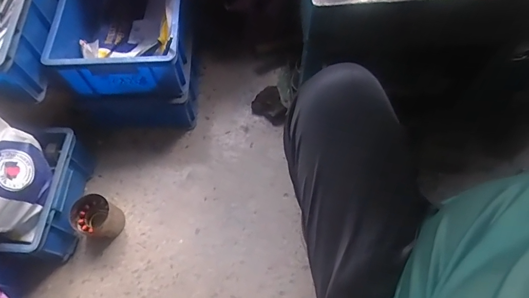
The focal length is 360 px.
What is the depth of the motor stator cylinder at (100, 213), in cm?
86.7
